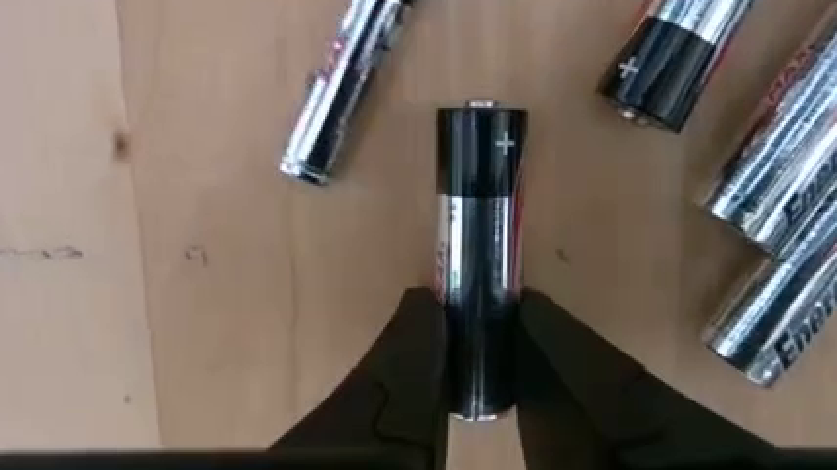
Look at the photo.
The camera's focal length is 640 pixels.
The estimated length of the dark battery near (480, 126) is two inches.
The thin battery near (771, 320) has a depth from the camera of four inches.
